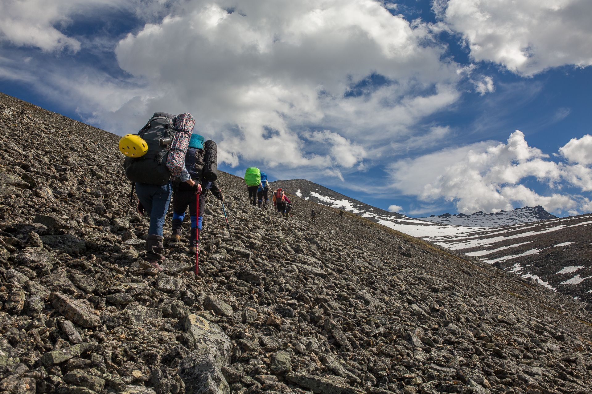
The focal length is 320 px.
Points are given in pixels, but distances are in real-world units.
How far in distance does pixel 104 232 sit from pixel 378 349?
5735 millimetres

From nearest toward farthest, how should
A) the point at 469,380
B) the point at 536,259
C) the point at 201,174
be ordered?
the point at 469,380 → the point at 201,174 → the point at 536,259

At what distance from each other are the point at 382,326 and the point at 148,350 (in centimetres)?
473

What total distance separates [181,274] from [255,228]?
527cm

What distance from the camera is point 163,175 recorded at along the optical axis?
5473 mm

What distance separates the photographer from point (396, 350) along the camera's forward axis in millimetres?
5863

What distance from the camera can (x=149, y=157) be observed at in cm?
539

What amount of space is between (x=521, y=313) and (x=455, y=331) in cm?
747

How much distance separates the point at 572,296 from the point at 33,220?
50.0 metres

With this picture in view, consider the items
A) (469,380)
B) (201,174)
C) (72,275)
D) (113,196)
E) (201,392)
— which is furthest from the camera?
(113,196)

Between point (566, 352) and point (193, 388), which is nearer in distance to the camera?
point (193, 388)

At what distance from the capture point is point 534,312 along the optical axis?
14.7m

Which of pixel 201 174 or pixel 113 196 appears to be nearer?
pixel 201 174

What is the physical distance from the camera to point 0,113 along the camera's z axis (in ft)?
39.7

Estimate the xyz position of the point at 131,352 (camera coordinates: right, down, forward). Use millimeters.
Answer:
(-1854, 1757, 3611)

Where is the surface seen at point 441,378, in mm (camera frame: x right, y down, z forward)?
(2397, 2986, 5281)

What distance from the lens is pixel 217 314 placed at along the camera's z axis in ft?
16.6

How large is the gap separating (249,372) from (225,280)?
239 centimetres

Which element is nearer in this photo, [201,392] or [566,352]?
[201,392]

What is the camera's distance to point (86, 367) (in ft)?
10.6

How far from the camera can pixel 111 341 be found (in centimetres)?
366

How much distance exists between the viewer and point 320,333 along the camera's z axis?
571 cm

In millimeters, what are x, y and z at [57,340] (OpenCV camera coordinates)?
(-2518, 1520, 3385)
